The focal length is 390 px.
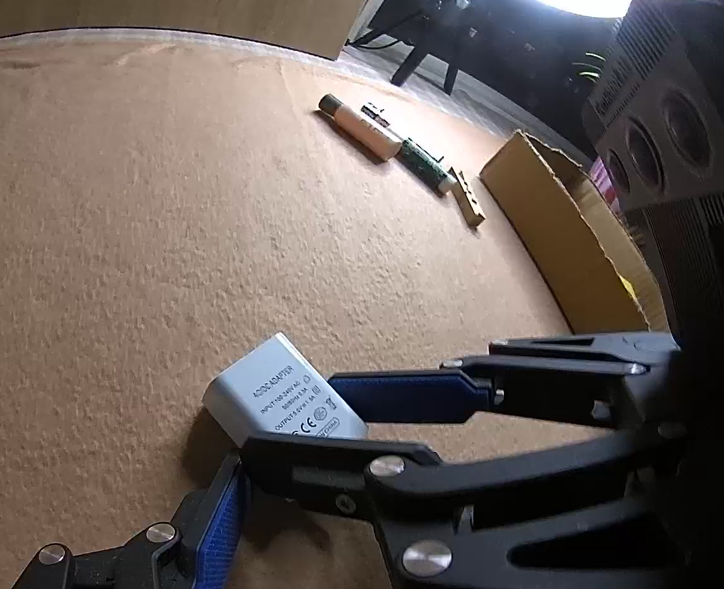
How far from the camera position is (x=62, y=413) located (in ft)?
0.311

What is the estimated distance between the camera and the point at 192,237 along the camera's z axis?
160mm

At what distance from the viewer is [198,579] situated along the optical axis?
0.056 meters

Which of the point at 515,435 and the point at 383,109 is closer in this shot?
the point at 515,435

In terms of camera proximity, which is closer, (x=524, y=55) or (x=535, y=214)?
(x=535, y=214)

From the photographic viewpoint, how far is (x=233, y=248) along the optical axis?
0.547 ft

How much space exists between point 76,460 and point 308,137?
23.0 cm

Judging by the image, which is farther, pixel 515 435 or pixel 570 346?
pixel 515 435

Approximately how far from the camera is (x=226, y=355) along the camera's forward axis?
0.138m

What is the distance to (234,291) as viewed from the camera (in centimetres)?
15.5

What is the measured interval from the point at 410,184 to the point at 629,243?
0.291m

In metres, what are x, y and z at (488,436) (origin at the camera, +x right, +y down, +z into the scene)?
(0.065, 0.070, 0.180)

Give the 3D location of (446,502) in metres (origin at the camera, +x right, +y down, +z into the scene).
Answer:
(0.015, 0.035, 0.059)

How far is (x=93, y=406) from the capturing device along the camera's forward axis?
10.2cm

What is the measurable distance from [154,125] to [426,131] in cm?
25.5

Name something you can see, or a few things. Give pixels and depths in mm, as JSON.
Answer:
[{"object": "cardboard box", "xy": [566, 228], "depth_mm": 285}]

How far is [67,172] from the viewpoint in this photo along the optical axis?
144 mm

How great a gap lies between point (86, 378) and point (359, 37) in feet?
1.742
